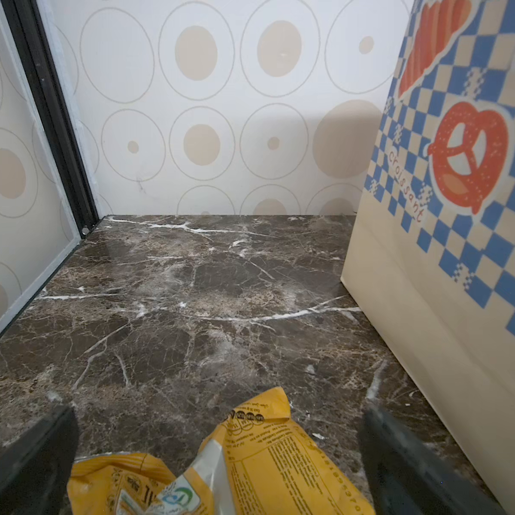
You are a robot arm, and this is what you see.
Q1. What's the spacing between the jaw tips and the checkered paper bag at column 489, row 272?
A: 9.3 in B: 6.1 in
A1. B

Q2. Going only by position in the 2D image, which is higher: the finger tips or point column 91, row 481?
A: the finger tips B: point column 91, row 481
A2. A

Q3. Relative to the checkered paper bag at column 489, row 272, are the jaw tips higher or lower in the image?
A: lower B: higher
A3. A

